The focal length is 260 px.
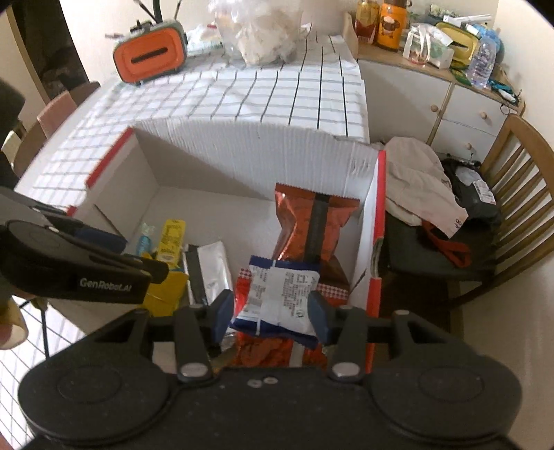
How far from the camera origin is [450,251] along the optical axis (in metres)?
0.568

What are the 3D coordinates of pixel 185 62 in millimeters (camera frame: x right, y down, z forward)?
(-249, -495, 585)

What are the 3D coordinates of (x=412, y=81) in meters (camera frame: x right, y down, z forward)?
(0.382, -0.421, 0.534)

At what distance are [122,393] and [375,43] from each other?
2.823ft

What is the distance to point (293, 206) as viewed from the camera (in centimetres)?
24.5

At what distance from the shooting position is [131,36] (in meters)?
0.428

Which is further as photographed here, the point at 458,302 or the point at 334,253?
the point at 458,302

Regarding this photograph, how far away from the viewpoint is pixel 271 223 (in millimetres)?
291

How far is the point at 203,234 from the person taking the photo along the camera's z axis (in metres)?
0.290

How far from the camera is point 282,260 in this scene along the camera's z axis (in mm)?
228

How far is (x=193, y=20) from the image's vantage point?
699 mm

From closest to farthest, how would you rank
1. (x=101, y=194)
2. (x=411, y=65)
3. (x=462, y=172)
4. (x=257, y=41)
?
(x=101, y=194) → (x=257, y=41) → (x=411, y=65) → (x=462, y=172)

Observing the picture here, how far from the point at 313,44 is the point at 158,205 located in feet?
2.183

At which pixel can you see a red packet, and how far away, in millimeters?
[262,350], 177 millimeters

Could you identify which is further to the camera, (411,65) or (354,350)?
(411,65)

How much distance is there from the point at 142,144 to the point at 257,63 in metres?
0.403

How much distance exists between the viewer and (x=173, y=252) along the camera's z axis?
10.09 inches

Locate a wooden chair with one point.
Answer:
(512, 193)
